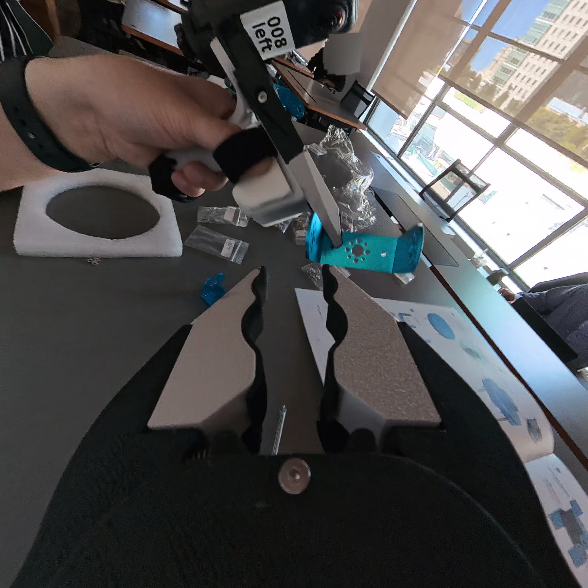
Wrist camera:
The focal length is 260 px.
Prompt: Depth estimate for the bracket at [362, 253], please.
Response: 7.4 inches

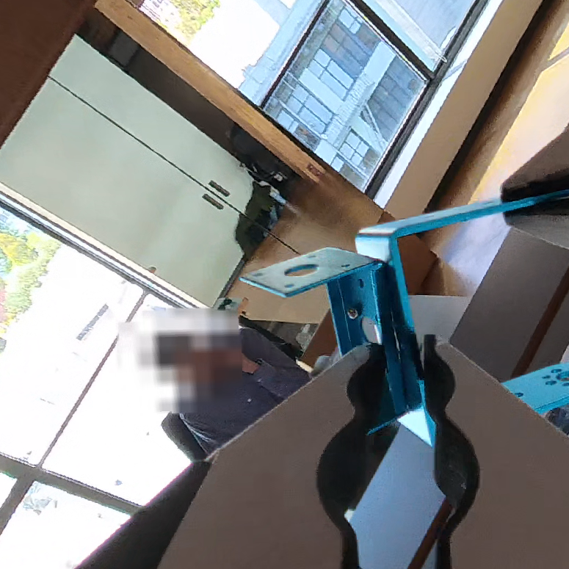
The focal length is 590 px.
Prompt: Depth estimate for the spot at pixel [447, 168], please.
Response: 152.3 inches

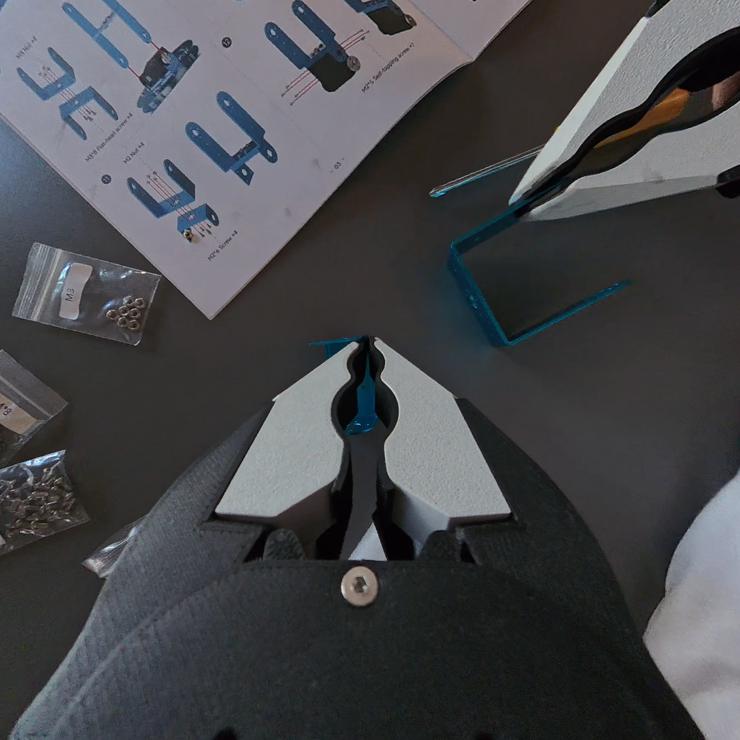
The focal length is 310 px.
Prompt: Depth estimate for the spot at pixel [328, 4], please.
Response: 6.4 inches

